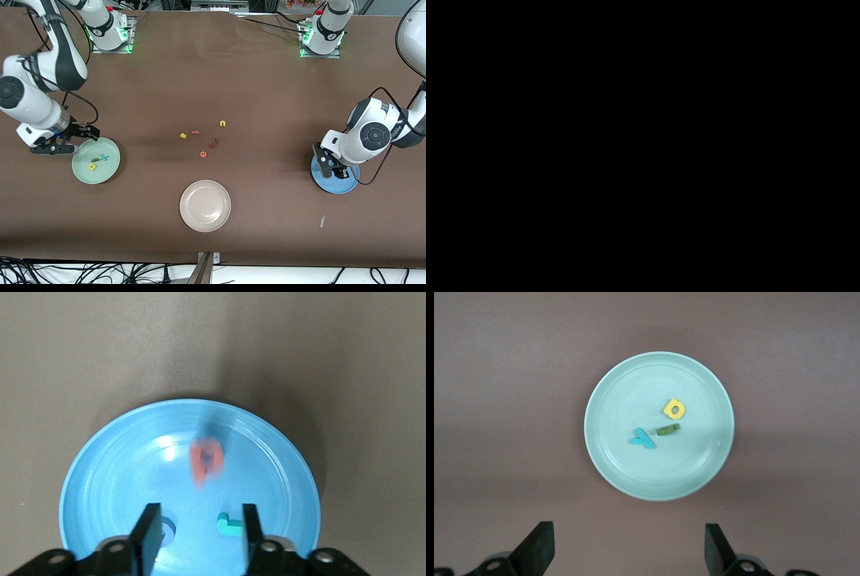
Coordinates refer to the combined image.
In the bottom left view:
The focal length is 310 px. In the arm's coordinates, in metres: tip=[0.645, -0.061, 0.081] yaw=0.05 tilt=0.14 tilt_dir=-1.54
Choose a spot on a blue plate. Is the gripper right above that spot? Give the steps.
Blue plate: pixel (106, 463)
Spot straight below the gripper: (207, 458)
Error right in the picture ≈ -0.077 m
Error up in the picture ≈ 0.000 m
Picture right, in the arm's axes = (cos(yaw), sin(yaw)) = (cos(0.05), sin(0.05)) = (0.999, 0.050)
Picture up, in the arm's axes = (-sin(yaw), cos(yaw)) = (-0.050, 0.999)
Move = error right × picture right + error up × picture up = -0.077 × (0.999, 0.050) + 0.000 × (-0.050, 0.999) = (-0.077, -0.004) m
Target = tip + move = (0.645, -0.061) + (-0.077, -0.004) = (0.568, -0.065) m
Distance to move = √((-0.077)² + (-0.004)²) = 0.077 m
Lined up (within 0.02 m)? 0.077 ≥ 0.02, so no
